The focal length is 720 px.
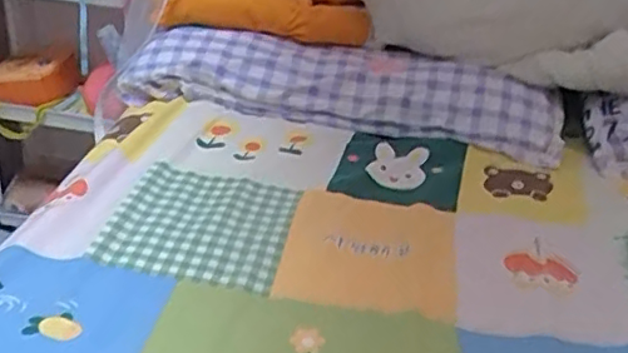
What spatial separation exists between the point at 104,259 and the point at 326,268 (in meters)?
0.244

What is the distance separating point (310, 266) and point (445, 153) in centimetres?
26.7

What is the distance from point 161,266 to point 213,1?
1.633 feet

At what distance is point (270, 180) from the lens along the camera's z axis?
35.21 inches

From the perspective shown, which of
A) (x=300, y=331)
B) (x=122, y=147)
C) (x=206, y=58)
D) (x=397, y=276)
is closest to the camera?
(x=300, y=331)

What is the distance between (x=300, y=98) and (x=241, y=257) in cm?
32.7

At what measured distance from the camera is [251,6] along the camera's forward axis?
1.072 metres

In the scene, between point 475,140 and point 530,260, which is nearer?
point 530,260

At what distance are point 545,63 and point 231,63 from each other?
43.7 cm

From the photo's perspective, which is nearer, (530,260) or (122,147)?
(530,260)

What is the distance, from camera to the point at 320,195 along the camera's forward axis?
87.6 cm

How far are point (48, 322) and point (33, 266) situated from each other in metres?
0.096

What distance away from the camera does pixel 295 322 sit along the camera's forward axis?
0.691m

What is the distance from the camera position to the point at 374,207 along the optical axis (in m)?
0.863

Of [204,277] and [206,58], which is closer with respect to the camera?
[204,277]

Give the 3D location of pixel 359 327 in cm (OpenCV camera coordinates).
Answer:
(4.3, 14.5, 69.0)

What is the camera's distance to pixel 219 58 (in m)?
1.038

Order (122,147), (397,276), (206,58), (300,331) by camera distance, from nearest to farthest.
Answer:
(300,331) → (397,276) → (122,147) → (206,58)

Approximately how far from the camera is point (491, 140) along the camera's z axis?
978mm

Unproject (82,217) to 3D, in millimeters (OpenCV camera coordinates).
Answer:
(-261, 46, 802)

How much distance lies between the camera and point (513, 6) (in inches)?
40.31

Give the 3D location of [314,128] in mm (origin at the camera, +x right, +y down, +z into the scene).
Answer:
(0, -68, 1012)

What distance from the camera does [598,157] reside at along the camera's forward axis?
97.2 cm
